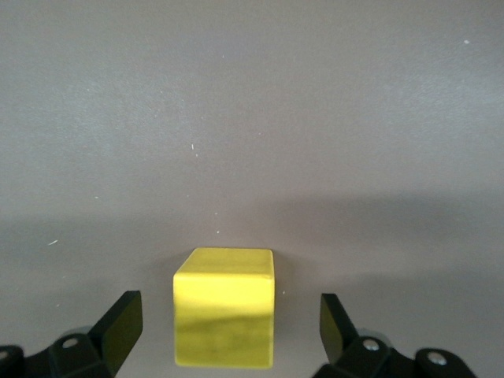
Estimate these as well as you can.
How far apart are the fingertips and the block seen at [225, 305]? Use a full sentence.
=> From the end effector fingertips to the block seen at [225, 305] it is 1.8 cm.
